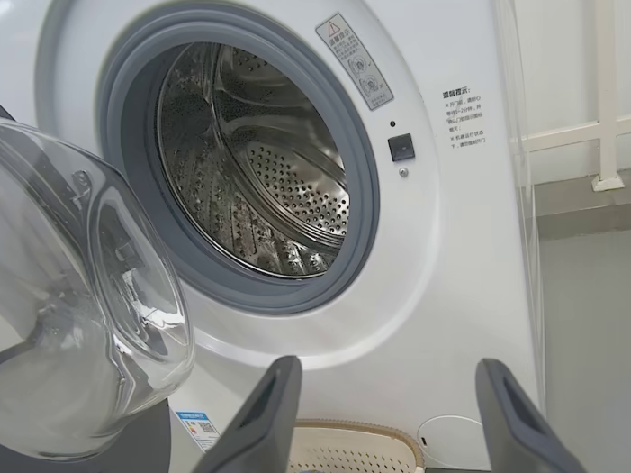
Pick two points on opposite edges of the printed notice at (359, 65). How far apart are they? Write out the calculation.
Real size ~ 7.9 cm
Endpoints: (327, 20), (385, 103)
Size in pixels = sqrt((385 - 327)**2 + (103 - 20)**2) = 101 px
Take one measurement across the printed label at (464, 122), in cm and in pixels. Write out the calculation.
Real size ~ 4.5 cm
Endpoints: (461, 87), (467, 147)
Size in pixels = sqrt((467 - 461)**2 + (147 - 87)**2) = 60 px
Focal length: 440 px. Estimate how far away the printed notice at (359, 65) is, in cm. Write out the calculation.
Distance = focal length * real size / size in pixels = 440 * 7.9 / 101 = 34.4 cm
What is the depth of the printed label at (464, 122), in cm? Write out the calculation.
Distance = focal length * real size / size in pixels = 440 * 4.5 / 60 = 33.0 cm
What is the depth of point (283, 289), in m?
0.56
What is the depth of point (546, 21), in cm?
94.4
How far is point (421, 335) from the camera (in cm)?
48.5
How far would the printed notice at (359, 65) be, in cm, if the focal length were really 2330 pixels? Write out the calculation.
Distance = focal length * real size / size in pixels = 2330 * 7.9 / 101 = 182.2 cm
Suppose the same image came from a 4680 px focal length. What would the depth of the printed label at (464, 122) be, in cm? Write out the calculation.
Distance = focal length * real size / size in pixels = 4680 * 4.5 / 60 = 351.0 cm
